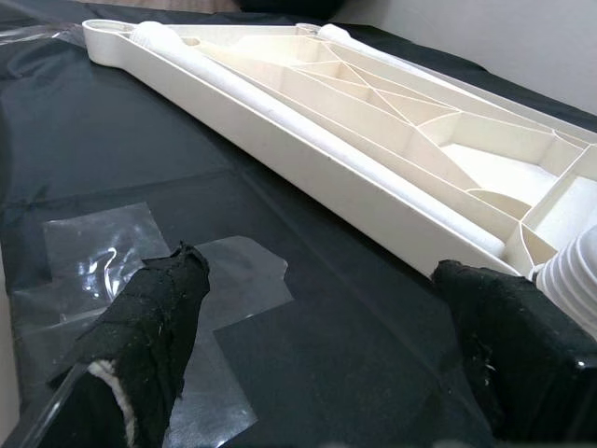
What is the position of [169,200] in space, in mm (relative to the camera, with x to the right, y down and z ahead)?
(-80, -15, 225)

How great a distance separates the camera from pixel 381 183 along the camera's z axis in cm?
23.5

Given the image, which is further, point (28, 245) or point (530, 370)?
point (28, 245)

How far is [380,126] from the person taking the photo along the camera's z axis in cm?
32.6

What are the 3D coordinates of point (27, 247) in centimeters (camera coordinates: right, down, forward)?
(-13.0, 1.0, 17.7)

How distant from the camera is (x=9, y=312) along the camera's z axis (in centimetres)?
15.4

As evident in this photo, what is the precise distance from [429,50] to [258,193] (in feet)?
2.415

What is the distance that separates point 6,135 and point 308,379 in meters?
0.254

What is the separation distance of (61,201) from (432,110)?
33.0 centimetres

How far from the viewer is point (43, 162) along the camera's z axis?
231mm

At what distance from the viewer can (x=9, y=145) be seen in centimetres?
24.1

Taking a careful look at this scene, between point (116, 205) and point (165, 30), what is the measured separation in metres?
0.238

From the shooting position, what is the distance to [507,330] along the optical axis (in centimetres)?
7.3

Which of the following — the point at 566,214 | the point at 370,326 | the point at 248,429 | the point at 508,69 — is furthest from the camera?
the point at 508,69

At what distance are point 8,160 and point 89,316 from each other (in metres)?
0.142

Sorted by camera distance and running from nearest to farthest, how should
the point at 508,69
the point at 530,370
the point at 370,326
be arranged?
the point at 530,370 → the point at 370,326 → the point at 508,69

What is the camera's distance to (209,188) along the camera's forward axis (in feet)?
0.798

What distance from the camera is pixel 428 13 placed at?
2.689 ft

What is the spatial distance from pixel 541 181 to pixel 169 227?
13.20 inches

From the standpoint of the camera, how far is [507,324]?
2.87 inches

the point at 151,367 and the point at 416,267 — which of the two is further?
the point at 416,267

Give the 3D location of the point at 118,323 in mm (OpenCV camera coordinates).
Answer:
(-32, 17, 64)
